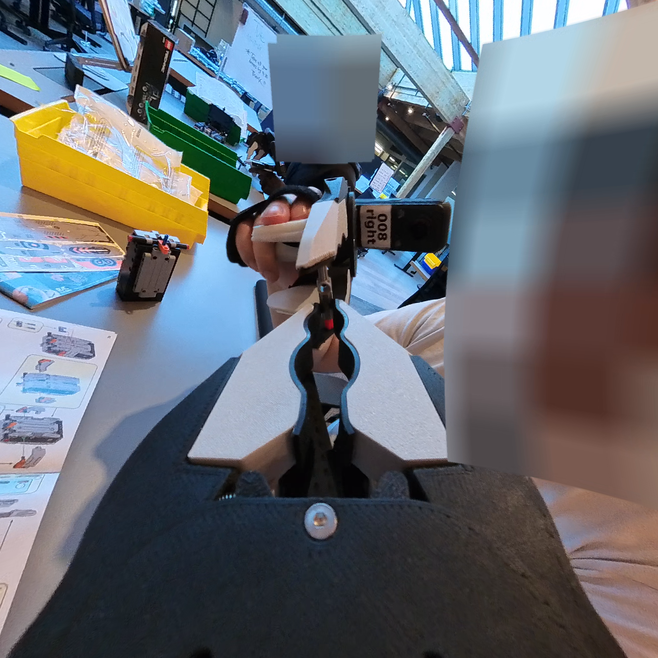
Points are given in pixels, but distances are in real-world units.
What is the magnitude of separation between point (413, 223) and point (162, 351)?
1.217ft

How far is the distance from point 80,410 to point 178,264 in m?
0.346

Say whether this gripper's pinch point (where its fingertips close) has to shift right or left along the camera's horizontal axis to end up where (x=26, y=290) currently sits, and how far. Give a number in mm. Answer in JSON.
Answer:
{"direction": "left", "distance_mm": 370}

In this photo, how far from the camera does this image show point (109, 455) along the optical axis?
10.91 inches

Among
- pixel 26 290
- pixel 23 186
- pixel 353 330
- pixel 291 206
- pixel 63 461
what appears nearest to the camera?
pixel 353 330

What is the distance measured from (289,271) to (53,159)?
1.669 ft

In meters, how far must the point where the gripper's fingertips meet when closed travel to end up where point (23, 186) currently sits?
0.635

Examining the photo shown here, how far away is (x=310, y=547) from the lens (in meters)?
0.047

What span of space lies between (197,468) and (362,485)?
39.8 centimetres

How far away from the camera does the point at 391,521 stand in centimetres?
5.0

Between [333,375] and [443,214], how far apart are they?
591mm

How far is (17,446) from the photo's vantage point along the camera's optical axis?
23.9cm

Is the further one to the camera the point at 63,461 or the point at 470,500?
the point at 63,461

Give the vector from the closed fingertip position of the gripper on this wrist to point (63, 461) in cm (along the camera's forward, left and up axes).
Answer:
(9.7, 24.0, -13.4)

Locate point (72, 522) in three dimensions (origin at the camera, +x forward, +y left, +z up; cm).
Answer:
(23.2, 21.5, -16.2)

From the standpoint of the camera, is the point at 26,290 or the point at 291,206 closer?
the point at 291,206

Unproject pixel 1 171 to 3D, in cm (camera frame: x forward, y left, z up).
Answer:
(45.9, 54.4, 26.2)

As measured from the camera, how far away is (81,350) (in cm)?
33.1

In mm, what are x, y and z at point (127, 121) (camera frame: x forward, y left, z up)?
(566, 414, 426)

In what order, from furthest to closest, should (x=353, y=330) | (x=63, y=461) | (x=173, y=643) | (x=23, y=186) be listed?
1. (x=23, y=186)
2. (x=63, y=461)
3. (x=353, y=330)
4. (x=173, y=643)

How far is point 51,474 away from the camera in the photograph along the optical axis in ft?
0.789

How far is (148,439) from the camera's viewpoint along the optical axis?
0.226 feet

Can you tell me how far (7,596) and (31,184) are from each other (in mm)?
580

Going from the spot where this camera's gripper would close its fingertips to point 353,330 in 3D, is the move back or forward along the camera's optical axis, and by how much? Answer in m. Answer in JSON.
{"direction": "back", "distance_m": 0.044}

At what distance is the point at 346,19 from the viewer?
4.877 m

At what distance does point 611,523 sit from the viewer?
24.0 cm

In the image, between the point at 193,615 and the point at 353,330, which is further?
the point at 353,330
